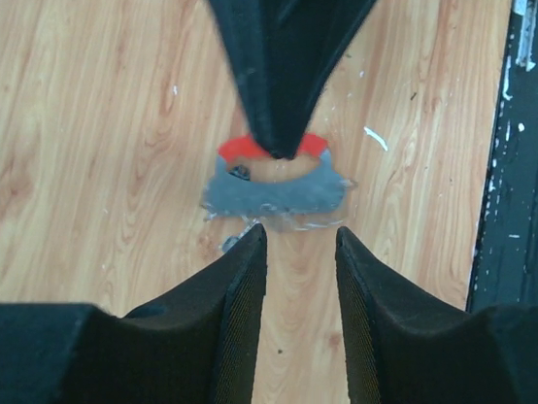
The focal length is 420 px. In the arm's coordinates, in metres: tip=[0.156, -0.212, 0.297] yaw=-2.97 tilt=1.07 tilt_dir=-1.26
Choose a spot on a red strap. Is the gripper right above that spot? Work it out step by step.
Red strap: pixel (239, 147)
Going straight down, the gripper lands at: (372, 246)
Error right in the picture ~ -0.145 m
Error up in the picture ~ 0.107 m
Picture right, in the arm's axes = (cos(yaw), sin(yaw)) = (cos(-2.97), sin(-2.97)) = (-0.985, -0.171)
Picture up, in the arm's axes = (-sin(yaw), cos(yaw)) = (0.171, -0.985)
Move = error right * picture right + error up * picture up = -0.145 * (-0.985, -0.171) + 0.107 * (0.171, -0.985) = (0.161, -0.081) m
Target = tip + move = (0.156, -0.212) + (0.161, -0.081) = (0.317, -0.293) m
Distance to move = sqrt(0.161**2 + (-0.081)**2) = 0.180 m
Lined up (within 0.02 m)? 0.180 >= 0.02, so no
